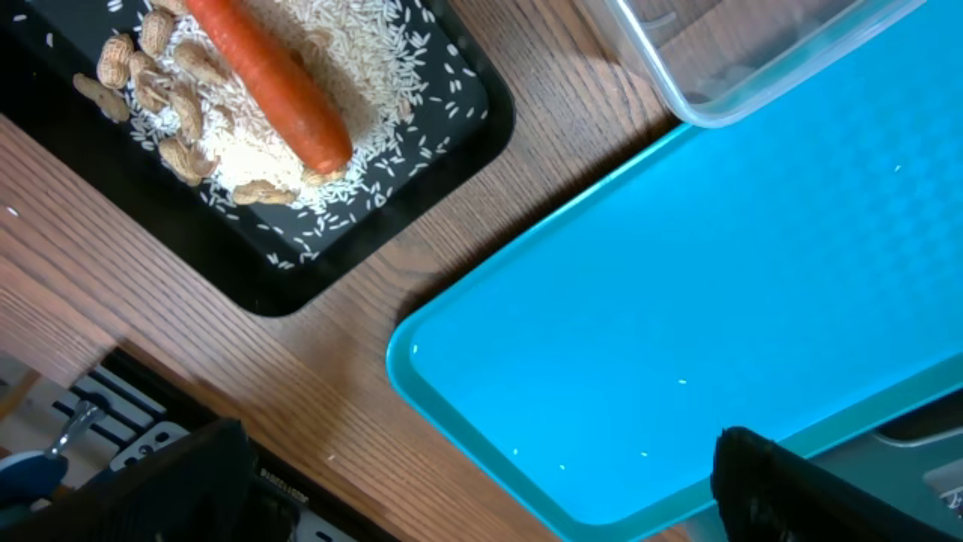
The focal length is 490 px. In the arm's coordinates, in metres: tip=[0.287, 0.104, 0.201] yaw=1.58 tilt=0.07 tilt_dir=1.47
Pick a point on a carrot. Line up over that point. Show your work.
Carrot: pixel (298, 110)
Where the gripper would land: (457, 181)
Offset right in the image: about -0.075 m
Offset up in the image: about 0.038 m
Image right, in the arm's axes = (cos(yaw), sin(yaw)) = (cos(1.58), sin(1.58)) = (-0.009, 1.000)
Image up, in the arm's axes = (-sin(yaw), cos(yaw)) = (-1.000, -0.009)
Move = offset right * image right + offset up * image up = -0.075 * (-0.009, 1.000) + 0.038 * (-1.000, -0.009) = (-0.037, -0.075) m
Goal = tip + move = (0.287, 0.104) + (-0.037, -0.075) = (0.250, 0.029) m
Length of the move = sqrt((-0.037)^2 + (-0.075)^2) = 0.084 m
Lined up before the move (within 0.02 m)? 0.084 >= 0.02, so no
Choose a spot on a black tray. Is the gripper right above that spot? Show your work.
Black tray: pixel (226, 238)
Where the gripper would land: (457, 181)
Offset right in the image: about -0.135 m
Offset up in the image: about -0.040 m
Image right, in the arm's axes = (cos(yaw), sin(yaw)) = (cos(1.58), sin(1.58)) = (-0.009, 1.000)
Image up, in the arm's axes = (-sin(yaw), cos(yaw)) = (-1.000, -0.009)
Move = offset right * image right + offset up * image up = -0.135 * (-0.009, 1.000) + (-0.040) * (-1.000, -0.009) = (0.041, -0.135) m
Goal = tip + move = (0.287, 0.104) + (0.041, -0.135) = (0.328, -0.031) m
Length of the move = sqrt(0.041^2 + (-0.135)^2) = 0.141 m
Lined up (within 0.02 m)? 0.141 >= 0.02, so no
